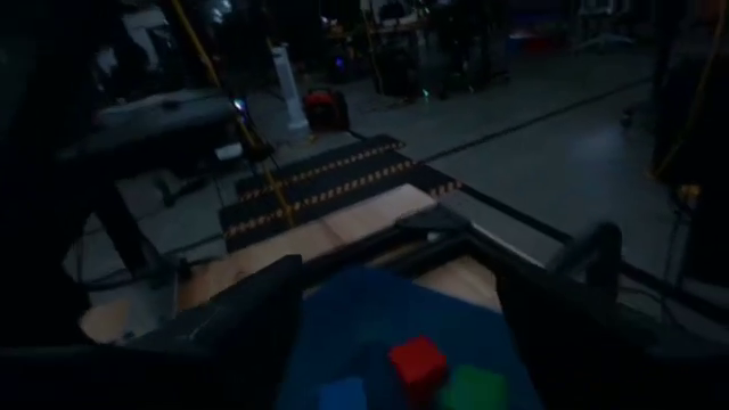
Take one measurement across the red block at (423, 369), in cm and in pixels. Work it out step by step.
Real span ≈ 2.9 cm
Edges: (402, 380), (445, 359)
Apparent span = √((445 - 402)² + (380 - 359)²) = 48 px
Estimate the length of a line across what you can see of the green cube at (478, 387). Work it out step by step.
Real span ≈ 3.5 cm
Edges: (444, 387), (506, 387)
Apparent span = 506 - 444 = 62 px
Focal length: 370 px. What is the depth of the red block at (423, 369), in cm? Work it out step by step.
Depth = focal length · real span / apparent span = 370 · 2.9 / 48 = 22.4 cm
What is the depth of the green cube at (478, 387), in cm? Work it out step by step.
Depth = focal length · real span / apparent span = 370 · 3.5 / 62 = 20.9 cm
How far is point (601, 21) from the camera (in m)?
4.378
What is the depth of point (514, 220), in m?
1.884
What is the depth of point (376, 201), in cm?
50.2
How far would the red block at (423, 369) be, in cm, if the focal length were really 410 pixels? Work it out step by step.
Depth = focal length · real span / apparent span = 410 · 2.9 / 48 = 24.8 cm
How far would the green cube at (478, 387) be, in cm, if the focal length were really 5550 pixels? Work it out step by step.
Depth = focal length · real span / apparent span = 5550 · 3.5 / 62 = 313.3 cm
